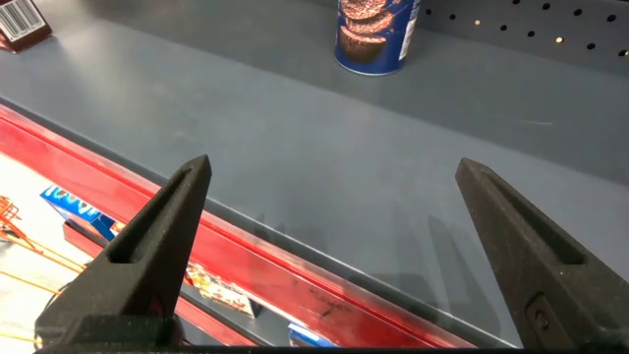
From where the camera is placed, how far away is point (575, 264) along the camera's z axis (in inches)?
3.01

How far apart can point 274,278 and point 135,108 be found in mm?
168

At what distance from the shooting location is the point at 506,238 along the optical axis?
0.299ft

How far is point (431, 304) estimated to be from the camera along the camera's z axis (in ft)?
0.578

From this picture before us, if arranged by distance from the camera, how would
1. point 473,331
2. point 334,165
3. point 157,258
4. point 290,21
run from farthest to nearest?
point 290,21
point 334,165
point 473,331
point 157,258

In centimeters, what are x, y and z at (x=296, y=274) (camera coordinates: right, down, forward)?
(-0.9, 5.5, 17.9)

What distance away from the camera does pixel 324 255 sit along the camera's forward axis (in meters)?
0.189

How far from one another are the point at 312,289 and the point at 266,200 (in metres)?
0.064

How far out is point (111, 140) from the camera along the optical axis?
22.7 cm

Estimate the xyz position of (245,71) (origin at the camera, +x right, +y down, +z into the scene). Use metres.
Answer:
(-0.058, -0.090, 0.280)

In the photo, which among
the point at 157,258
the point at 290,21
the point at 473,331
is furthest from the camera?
the point at 290,21

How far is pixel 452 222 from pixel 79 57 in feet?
1.088

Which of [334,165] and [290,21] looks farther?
[290,21]

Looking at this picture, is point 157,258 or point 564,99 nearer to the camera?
point 157,258

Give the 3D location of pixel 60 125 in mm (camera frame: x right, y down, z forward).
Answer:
(-183, -36, 234)

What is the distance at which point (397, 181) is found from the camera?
22.6 centimetres

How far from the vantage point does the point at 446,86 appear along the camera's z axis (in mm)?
286

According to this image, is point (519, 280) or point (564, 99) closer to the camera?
point (519, 280)

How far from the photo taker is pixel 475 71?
299mm

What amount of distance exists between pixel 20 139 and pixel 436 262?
30.0 cm

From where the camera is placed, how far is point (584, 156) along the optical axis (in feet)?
0.795

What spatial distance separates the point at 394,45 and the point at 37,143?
11.08 inches

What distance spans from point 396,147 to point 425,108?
52 mm
